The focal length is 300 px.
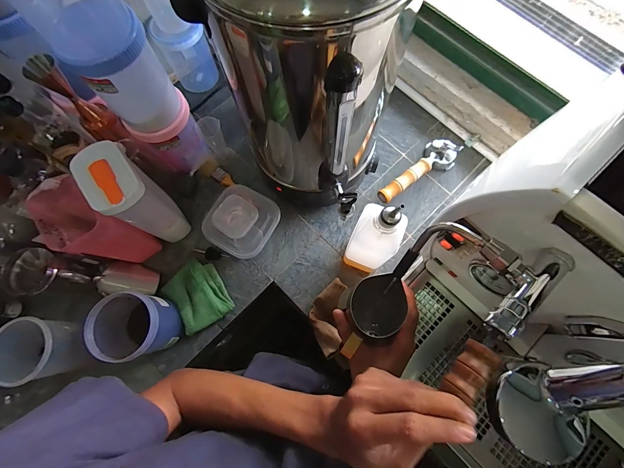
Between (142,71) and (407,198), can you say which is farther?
(407,198)

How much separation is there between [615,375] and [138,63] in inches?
27.28

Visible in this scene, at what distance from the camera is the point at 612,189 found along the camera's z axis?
247 mm

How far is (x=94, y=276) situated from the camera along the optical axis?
644mm

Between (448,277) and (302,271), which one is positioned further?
(302,271)

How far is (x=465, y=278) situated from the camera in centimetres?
47.7

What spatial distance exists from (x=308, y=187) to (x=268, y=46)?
336mm

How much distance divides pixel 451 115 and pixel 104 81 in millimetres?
720

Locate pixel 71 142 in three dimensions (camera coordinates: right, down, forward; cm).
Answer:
(-46.2, -17.6, 57.0)

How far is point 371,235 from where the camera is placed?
1.512 feet

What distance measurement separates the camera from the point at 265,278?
67.0cm

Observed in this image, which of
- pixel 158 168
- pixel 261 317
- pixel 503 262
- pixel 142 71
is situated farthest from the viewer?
pixel 261 317

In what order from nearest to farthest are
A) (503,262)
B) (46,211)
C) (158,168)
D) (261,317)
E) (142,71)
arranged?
1. (503,262)
2. (142,71)
3. (46,211)
4. (158,168)
5. (261,317)

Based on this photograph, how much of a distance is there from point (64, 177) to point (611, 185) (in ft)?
2.276

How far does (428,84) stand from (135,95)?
0.660 m

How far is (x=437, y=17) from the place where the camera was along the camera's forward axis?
2.226ft

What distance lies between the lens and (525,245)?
30.8 cm

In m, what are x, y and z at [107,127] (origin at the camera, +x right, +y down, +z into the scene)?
(-0.414, -0.215, 0.600)

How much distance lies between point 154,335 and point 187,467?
10.96 inches

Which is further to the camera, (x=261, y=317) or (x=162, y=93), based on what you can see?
(x=261, y=317)

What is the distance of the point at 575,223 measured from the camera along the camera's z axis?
247mm

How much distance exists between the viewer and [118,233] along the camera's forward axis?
53.5cm

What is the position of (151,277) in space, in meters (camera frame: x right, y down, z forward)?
(-0.378, 0.102, 0.698)
